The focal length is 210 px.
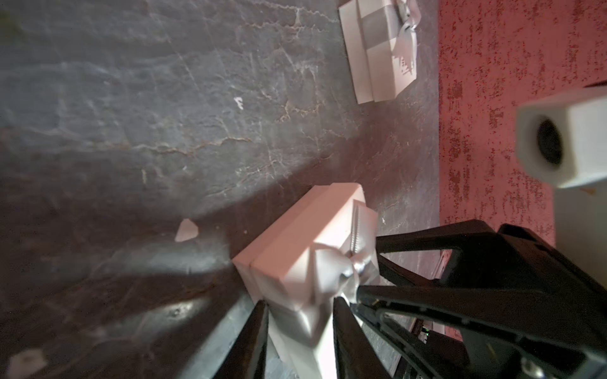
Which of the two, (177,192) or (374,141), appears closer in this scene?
(177,192)

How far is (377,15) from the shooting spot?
15.6 centimetres

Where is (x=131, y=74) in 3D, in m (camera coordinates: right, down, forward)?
(-0.057, -0.036, 0.072)

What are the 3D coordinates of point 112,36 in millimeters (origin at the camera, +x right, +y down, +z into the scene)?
(-60, -46, 68)

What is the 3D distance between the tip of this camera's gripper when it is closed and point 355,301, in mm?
32

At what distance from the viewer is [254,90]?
0.110 metres

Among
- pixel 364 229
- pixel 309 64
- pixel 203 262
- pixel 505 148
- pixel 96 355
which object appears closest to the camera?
pixel 96 355

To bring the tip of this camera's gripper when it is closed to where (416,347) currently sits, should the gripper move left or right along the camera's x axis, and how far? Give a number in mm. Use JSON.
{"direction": "right", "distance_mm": 57}

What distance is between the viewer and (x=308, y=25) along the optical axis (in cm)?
14.3

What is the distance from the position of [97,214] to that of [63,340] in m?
0.034

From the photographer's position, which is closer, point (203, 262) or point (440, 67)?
point (203, 262)

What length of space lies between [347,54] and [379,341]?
28.3 centimetres

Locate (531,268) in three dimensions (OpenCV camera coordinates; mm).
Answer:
(114, 37, 105)

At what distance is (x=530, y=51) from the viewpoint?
1.450ft

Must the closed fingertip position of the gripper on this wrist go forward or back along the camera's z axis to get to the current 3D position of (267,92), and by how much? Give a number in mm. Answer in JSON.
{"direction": "forward", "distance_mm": 22}

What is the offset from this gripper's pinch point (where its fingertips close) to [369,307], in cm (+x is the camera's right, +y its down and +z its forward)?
(3.4, 0.6, 1.2)

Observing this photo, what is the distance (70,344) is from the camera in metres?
0.062

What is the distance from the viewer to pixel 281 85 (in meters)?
0.124

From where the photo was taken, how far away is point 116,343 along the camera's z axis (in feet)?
0.228

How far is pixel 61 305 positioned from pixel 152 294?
23 mm

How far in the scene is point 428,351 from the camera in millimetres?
108

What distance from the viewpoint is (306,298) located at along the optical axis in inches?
3.36

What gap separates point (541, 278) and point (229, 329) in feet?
0.483

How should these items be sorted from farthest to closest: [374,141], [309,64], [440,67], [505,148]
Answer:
[440,67], [505,148], [374,141], [309,64]

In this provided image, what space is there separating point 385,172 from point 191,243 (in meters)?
0.224

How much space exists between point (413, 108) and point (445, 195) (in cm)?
33.7
